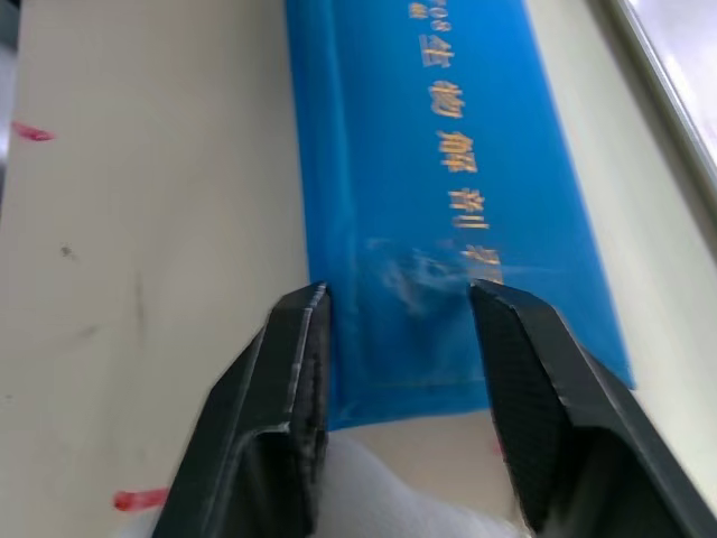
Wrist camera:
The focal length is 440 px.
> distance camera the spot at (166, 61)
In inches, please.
5.2 in.
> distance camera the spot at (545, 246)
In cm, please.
11.3 cm.
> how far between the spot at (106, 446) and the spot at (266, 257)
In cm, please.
5.6 cm.
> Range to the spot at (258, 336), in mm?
72 mm.
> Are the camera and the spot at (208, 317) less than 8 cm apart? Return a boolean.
False
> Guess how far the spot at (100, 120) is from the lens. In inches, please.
4.7 in.
